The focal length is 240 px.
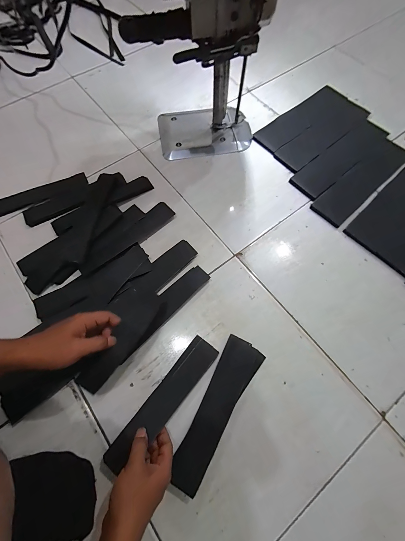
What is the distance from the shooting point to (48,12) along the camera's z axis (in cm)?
94.0

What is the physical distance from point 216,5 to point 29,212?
0.564 meters

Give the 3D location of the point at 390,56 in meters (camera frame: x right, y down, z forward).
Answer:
(0.684, -0.780, 0.877)

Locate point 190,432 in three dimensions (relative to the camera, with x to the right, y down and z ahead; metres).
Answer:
(-0.021, 0.273, 0.407)

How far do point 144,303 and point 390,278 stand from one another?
521 mm

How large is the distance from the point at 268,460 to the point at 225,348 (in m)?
0.187

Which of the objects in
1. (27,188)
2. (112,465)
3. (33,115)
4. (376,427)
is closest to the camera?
(112,465)

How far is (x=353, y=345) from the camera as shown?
0.463 meters

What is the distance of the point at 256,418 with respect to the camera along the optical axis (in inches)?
16.69

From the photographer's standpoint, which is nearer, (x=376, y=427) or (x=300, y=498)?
(x=300, y=498)

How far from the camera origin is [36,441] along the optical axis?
405 millimetres

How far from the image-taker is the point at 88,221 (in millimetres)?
553

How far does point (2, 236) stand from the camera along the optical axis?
0.561m

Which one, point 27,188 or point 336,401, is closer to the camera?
point 336,401

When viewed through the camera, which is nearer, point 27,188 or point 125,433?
point 125,433

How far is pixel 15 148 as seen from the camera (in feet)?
2.184

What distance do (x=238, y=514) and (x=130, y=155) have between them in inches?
30.91

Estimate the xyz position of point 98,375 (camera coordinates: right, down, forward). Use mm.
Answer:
(-184, 184, 424)

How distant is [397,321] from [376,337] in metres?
0.059

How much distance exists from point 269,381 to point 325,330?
0.503 ft

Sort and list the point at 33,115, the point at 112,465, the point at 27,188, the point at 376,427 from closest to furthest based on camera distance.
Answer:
the point at 112,465
the point at 376,427
the point at 27,188
the point at 33,115

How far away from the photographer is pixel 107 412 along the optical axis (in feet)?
1.392

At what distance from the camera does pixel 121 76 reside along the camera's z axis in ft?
2.624
